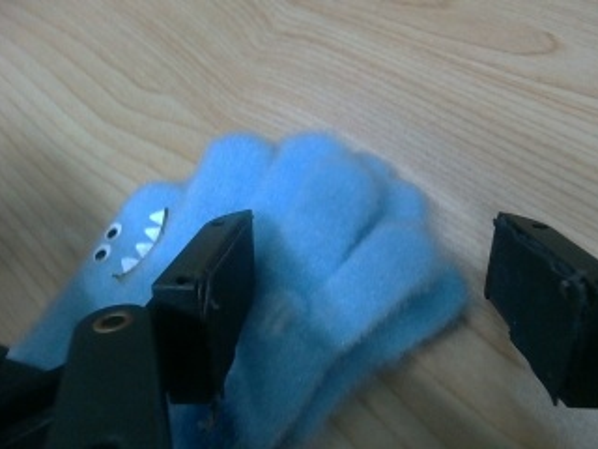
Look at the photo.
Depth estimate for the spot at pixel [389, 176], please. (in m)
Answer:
0.120 m
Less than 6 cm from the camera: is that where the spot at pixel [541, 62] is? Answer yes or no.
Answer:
no
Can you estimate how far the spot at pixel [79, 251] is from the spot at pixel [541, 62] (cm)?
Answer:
16.5 cm
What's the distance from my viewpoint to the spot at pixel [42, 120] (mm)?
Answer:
169 mm
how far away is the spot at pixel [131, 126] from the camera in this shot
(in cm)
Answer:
15.7 cm
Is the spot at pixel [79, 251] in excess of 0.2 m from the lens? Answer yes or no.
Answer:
no
